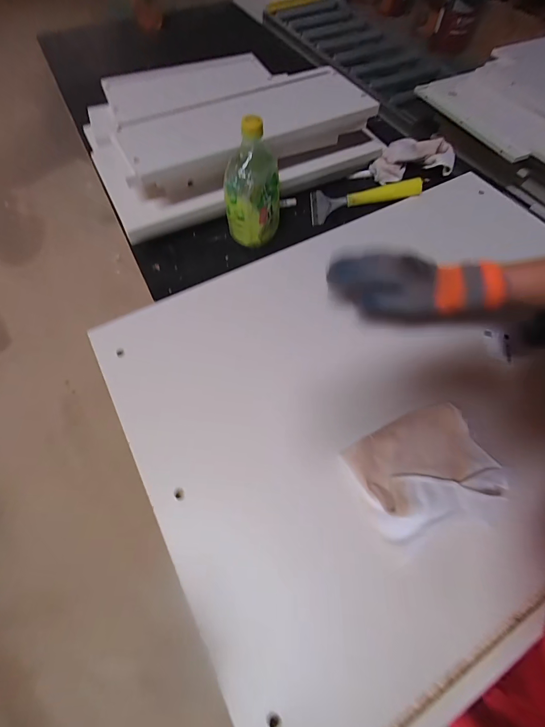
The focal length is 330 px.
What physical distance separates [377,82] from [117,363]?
8.420 ft

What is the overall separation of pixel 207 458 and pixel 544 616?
39.4 centimetres

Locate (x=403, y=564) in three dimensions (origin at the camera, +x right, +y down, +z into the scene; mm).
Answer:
(139, 213, 350)

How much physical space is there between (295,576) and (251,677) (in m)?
0.092

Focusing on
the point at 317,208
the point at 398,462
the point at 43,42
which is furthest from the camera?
the point at 43,42

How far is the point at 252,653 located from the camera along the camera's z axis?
322 millimetres

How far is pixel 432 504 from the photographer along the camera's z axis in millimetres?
357

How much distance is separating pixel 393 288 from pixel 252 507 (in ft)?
1.068

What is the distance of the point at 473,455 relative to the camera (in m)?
0.398

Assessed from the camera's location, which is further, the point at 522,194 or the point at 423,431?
the point at 522,194

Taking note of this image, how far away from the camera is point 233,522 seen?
383mm

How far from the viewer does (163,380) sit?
0.479m

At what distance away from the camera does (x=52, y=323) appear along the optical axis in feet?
4.850

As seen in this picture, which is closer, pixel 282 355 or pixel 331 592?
pixel 331 592

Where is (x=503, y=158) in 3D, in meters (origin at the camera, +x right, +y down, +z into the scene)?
(0.919, -0.816, 1.312)

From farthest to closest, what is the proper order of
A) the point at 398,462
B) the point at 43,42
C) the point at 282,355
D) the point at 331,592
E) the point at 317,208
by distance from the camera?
the point at 43,42, the point at 317,208, the point at 282,355, the point at 398,462, the point at 331,592

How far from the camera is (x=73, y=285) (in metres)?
1.515

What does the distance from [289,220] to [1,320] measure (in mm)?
1424

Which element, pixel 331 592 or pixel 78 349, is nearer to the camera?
pixel 331 592

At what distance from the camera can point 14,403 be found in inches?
53.63

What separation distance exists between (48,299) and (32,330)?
0.152m

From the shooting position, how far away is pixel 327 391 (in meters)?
0.479

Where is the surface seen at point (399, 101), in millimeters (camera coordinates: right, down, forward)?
(771, -1587, 2000)
